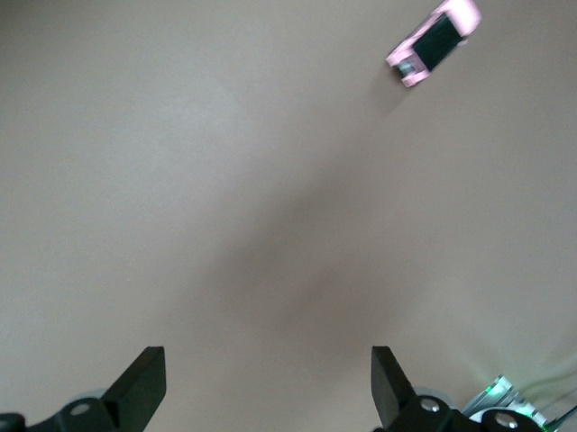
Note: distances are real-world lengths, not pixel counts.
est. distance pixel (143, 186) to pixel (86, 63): 15.6 cm
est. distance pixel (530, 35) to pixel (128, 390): 63.6 cm
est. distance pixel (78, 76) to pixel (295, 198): 30.0 cm
